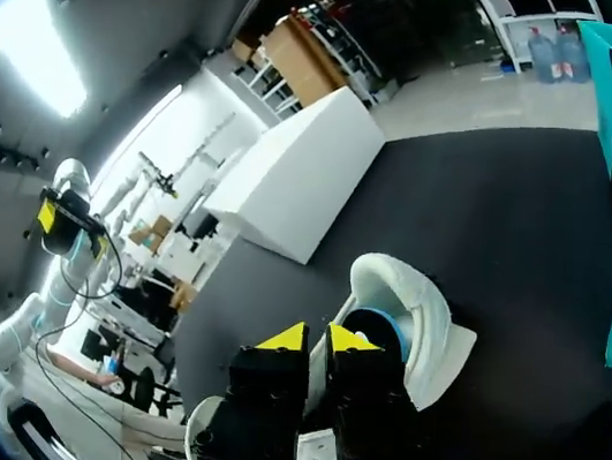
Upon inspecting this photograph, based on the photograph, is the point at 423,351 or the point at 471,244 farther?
the point at 471,244

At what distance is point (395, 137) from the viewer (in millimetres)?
2043

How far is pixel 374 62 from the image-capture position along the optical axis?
8.872 ft

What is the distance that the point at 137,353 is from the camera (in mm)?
1819

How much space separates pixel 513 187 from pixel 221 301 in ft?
1.904

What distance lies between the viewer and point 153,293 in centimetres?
364.9

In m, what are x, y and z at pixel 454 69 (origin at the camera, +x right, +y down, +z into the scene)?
(1.804, -2.025, 2.129)

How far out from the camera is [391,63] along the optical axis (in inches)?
117.53

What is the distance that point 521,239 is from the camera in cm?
16.6

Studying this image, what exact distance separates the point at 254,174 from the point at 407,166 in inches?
9.84

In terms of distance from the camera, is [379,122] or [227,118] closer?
[379,122]

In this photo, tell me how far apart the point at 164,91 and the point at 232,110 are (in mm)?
1540

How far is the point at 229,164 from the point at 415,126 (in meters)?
1.635

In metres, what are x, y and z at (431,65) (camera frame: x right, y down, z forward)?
(1.819, -2.486, 2.668)

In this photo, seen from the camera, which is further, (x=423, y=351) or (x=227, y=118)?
(x=227, y=118)

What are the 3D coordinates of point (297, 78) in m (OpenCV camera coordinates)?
(-0.140, -2.134, 2.983)

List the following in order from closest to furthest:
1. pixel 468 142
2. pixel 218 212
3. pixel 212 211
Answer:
pixel 468 142, pixel 218 212, pixel 212 211

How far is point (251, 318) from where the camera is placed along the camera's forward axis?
39.7 cm

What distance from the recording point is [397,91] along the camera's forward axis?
9.129 feet

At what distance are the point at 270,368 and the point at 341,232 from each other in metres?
0.316

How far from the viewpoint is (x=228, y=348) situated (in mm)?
388

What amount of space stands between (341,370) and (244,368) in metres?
0.033

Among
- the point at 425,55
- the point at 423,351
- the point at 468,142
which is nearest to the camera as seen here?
the point at 423,351
